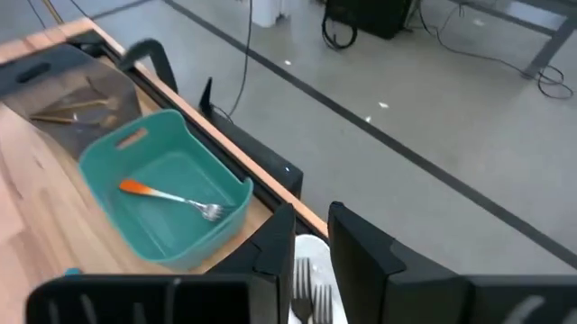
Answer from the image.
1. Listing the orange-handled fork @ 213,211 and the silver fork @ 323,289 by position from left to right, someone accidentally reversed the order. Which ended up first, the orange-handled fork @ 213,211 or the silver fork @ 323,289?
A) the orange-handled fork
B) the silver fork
B
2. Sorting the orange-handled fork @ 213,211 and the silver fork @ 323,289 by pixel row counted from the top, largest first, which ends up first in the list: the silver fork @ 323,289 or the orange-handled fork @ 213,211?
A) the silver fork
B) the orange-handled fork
A
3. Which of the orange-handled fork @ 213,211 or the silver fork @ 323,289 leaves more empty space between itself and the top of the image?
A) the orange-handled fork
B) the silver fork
B
